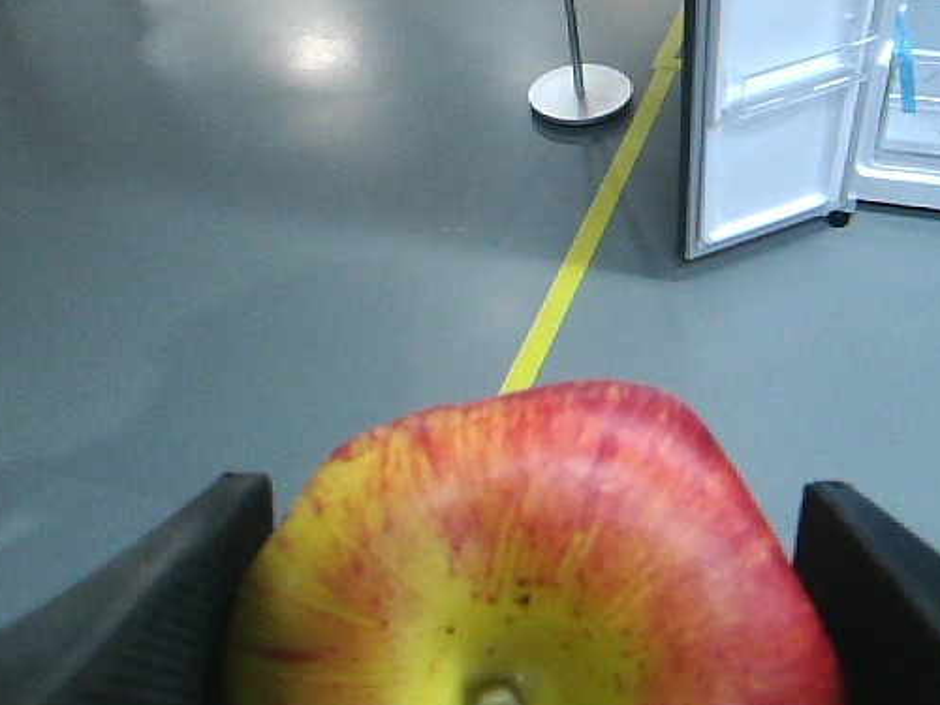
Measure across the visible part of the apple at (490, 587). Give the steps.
Actual size: about 6.1 cm
Opposite edges: (241, 587), (799, 587)
Size in the image = 799 - 241 = 558 px
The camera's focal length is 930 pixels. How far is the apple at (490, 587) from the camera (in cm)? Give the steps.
Distance = focal length * actual size / size in the image = 930 * 6.1 / 558 = 10.2 cm
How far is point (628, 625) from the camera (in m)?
0.097
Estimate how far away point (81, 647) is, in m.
0.079
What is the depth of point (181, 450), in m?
1.689
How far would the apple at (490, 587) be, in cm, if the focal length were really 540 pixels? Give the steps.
Distance = focal length * actual size / size in the image = 540 * 6.1 / 558 = 5.9 cm
